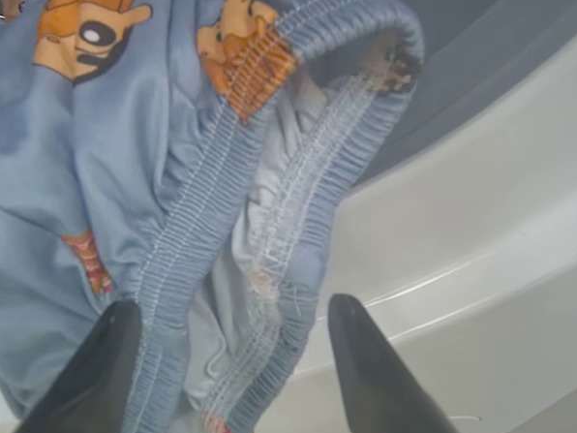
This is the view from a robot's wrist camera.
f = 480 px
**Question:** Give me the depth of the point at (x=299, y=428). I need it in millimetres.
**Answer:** About 255 mm from the camera.

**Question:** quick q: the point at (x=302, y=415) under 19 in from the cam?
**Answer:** yes

